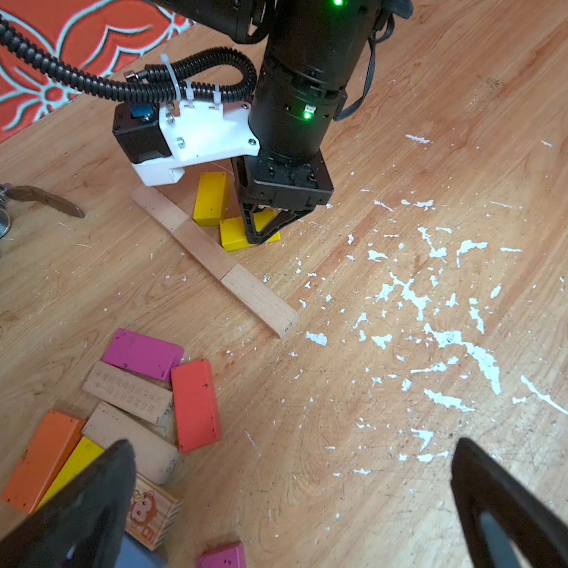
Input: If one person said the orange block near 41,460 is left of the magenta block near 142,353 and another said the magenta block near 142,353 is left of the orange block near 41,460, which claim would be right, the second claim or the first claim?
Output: the first claim
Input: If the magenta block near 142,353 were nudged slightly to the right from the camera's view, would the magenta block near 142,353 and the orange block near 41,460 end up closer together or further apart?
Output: further apart
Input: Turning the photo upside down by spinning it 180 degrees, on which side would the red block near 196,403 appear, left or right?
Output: right
